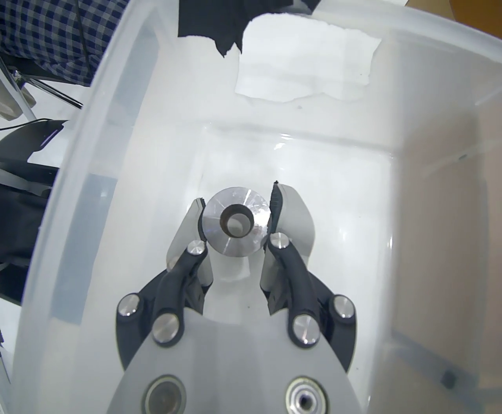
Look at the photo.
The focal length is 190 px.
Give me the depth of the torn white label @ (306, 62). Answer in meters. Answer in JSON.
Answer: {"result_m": 0.098}
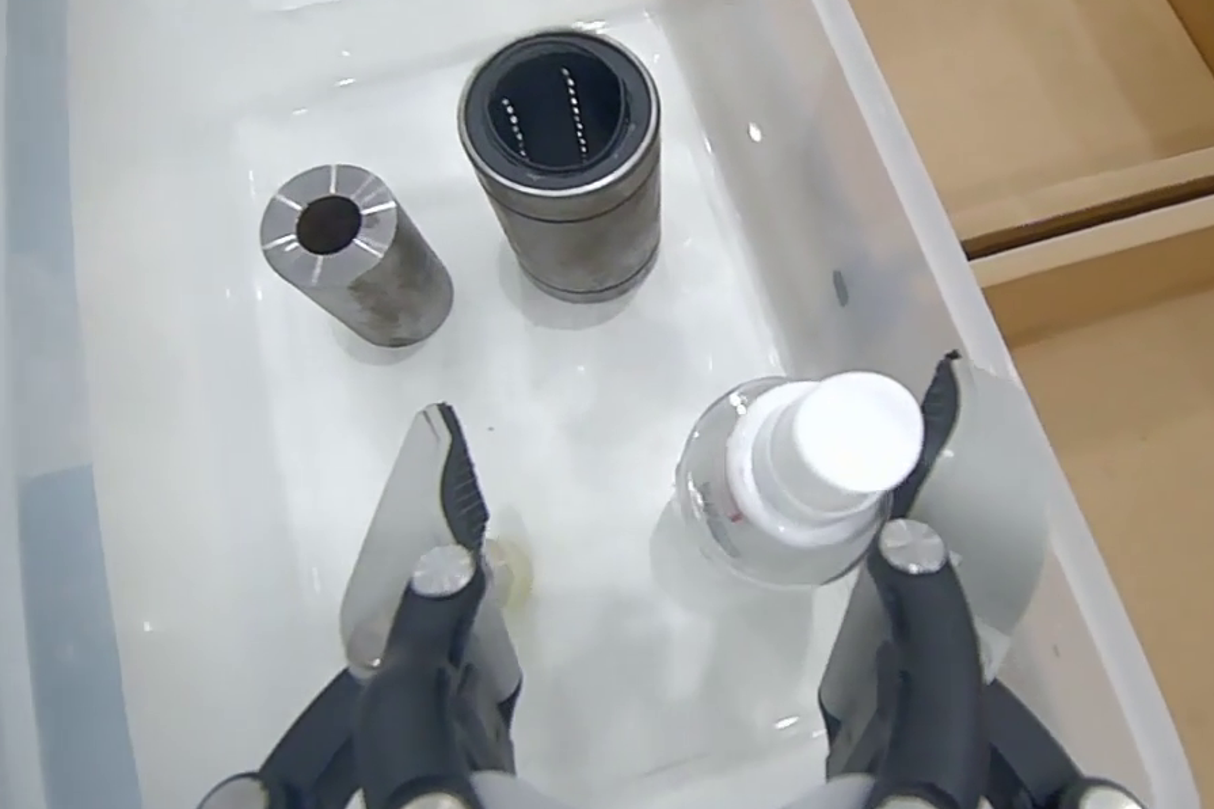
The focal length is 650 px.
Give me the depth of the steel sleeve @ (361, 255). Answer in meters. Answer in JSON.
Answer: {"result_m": 0.175}
